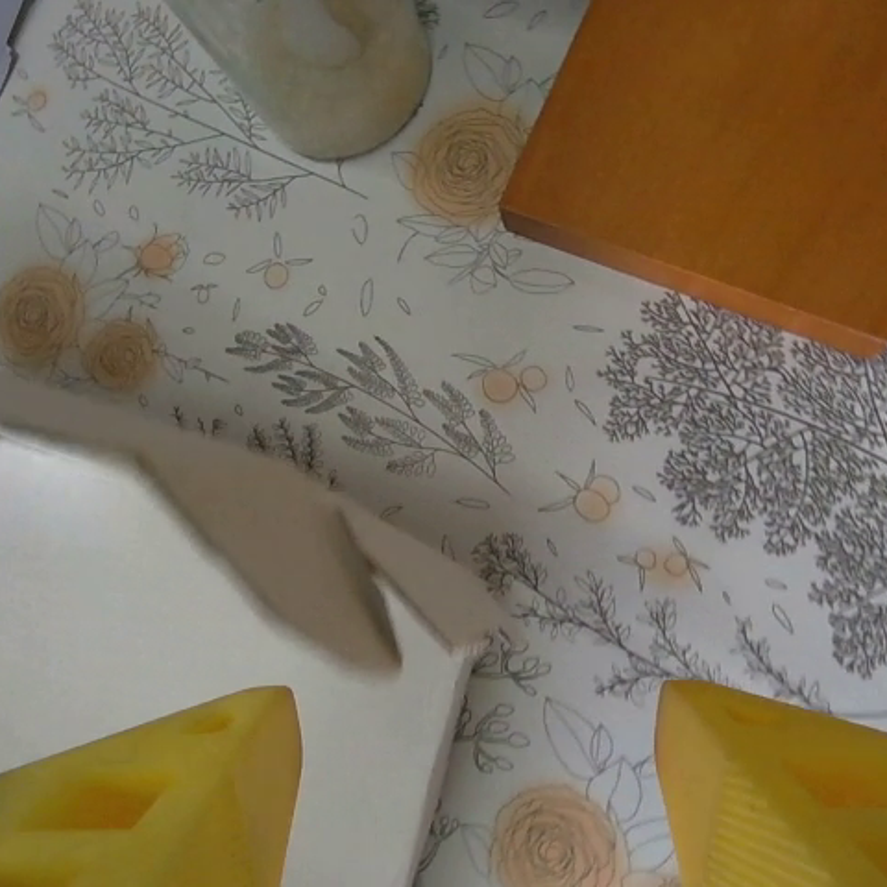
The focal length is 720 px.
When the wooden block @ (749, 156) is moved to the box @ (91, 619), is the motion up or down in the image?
down

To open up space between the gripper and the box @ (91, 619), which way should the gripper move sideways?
right

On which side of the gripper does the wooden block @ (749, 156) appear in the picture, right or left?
right

